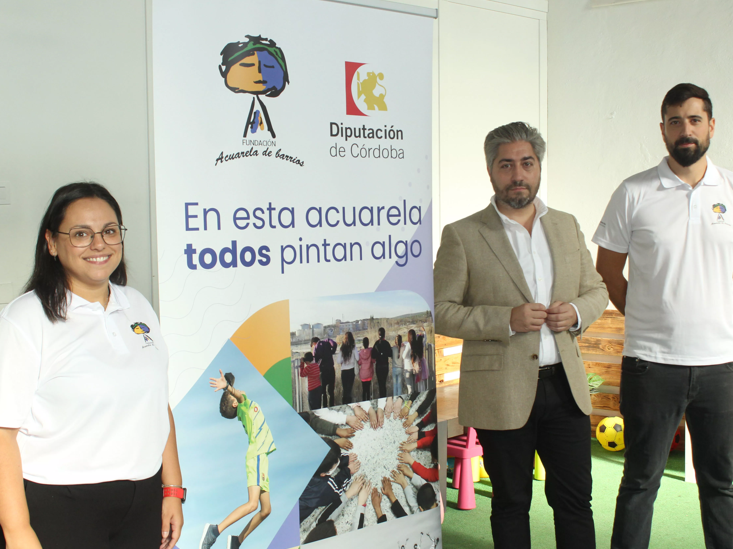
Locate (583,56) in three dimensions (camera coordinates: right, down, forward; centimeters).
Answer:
(152, -153, 469)

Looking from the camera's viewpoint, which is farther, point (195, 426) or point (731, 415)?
point (731, 415)

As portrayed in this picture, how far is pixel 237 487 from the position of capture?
187 cm

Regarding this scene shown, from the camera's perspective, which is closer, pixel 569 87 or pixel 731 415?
pixel 731 415

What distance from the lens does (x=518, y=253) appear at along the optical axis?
2162 mm

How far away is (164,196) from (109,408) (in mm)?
591

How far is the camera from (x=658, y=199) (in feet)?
7.49

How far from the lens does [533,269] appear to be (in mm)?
2142

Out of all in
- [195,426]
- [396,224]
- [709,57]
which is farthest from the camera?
[709,57]

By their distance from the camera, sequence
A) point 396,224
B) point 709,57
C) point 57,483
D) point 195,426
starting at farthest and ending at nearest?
point 709,57
point 396,224
point 195,426
point 57,483

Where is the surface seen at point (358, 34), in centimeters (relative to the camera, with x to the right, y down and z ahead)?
(-3, -72, 203)

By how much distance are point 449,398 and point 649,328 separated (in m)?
1.66

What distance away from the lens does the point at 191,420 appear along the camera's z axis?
1.81 m

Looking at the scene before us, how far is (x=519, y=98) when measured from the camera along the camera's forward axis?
4.81 metres

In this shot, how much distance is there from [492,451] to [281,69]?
4.34ft

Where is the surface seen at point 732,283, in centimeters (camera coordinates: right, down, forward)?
(123, 3, 224)

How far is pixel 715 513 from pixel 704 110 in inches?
53.9

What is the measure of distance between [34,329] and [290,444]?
32.1 inches

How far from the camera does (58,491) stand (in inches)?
55.5

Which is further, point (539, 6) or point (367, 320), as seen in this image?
point (539, 6)

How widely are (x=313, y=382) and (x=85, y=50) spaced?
1192 millimetres

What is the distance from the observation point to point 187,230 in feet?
5.93

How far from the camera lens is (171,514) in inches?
66.0
